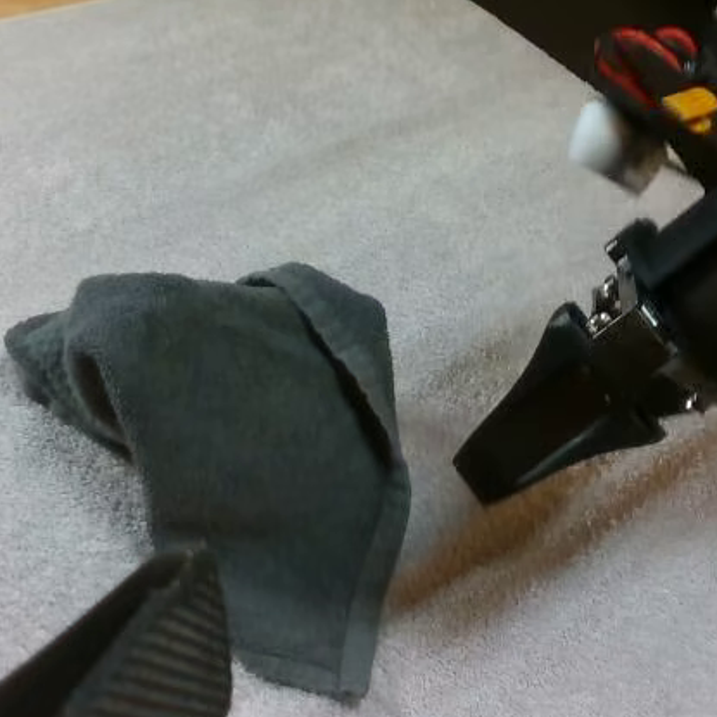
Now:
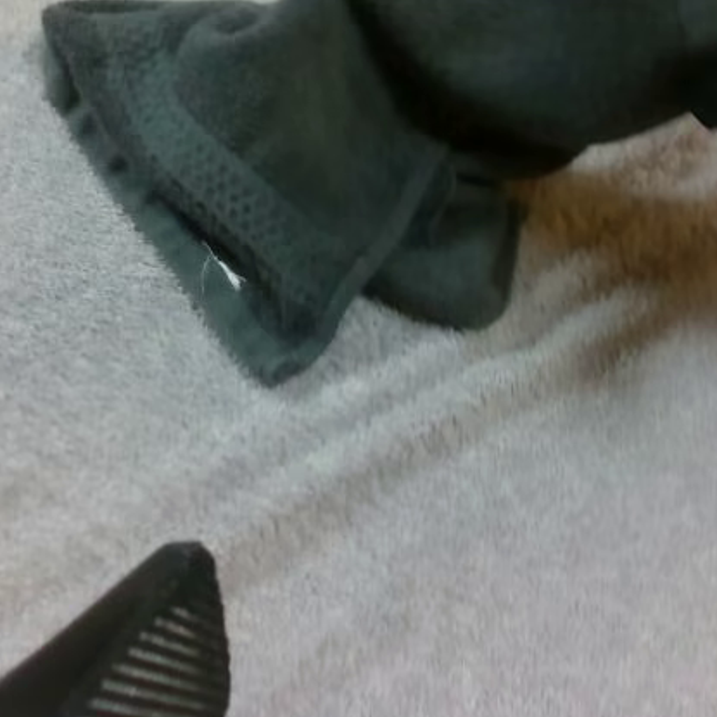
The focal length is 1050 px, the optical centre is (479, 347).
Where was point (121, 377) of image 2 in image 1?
hidden
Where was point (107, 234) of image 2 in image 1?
[65, 517]
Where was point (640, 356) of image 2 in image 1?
[544, 581]
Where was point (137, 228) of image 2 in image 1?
[91, 509]
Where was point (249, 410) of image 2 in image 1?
hidden
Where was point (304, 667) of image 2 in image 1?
out of view
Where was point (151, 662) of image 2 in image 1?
on the gripper
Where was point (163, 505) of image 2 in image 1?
out of view
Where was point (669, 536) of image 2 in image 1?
out of view
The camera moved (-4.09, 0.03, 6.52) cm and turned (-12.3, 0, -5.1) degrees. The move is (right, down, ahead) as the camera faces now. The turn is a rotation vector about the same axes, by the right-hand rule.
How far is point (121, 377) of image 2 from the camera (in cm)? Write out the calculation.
Match in image 1: hidden, so can't triangulate
Estimated depth ≈ 36.6 cm
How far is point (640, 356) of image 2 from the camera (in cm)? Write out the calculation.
Match in image 1: (544, 581)
Lens distortion: small
Corrected for the turn = (544, 581) rotated by (12.3, 0, 5.1) degrees = (532, 357)
Shift in x = 532 - 640 = -108 px
Pixels from centre = 532 - 479 = 53 px
Depth = (focal length · move right - pixels from centre · move ahead) / shift = (1050 · (-4.09) - 53 · 6.52) / (-108) = (-4294.5 - 345.56) / (-108) = -4640.06 / (-108) = 43.0 cm
